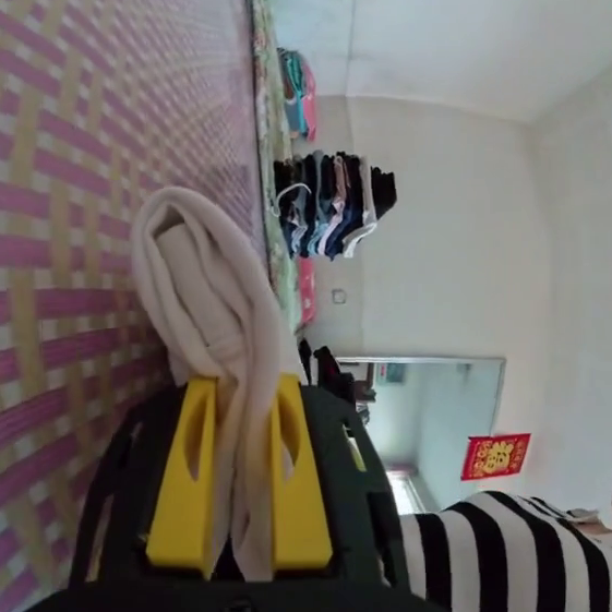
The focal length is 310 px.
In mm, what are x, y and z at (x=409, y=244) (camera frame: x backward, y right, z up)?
(-1987, 677, 414)

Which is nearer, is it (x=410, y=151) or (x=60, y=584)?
(x=60, y=584)

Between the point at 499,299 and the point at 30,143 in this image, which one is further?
the point at 499,299

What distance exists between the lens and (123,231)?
152 mm

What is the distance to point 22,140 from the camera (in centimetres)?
8.0

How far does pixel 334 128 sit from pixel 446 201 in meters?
0.879

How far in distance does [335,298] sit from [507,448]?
1.731m

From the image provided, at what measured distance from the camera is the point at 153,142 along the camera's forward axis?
0.615 feet

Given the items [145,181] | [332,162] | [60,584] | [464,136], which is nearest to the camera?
[60,584]

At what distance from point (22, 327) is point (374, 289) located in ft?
6.586

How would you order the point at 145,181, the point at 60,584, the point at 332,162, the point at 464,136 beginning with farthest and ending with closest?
the point at 464,136
the point at 332,162
the point at 145,181
the point at 60,584

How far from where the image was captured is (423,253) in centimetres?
198.8

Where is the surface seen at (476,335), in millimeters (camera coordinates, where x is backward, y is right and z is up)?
(-1997, 1192, -152)

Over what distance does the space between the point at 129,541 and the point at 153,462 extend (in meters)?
0.024

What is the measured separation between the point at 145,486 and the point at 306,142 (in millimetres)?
2256

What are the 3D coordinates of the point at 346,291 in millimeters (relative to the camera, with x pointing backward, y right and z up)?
(-2022, 262, 98)

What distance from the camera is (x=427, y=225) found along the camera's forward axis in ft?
6.501

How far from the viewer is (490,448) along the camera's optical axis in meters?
1.919

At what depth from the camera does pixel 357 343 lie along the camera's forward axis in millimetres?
2035

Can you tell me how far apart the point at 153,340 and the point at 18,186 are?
0.121m

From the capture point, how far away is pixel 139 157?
0.556ft

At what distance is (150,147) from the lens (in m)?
0.184
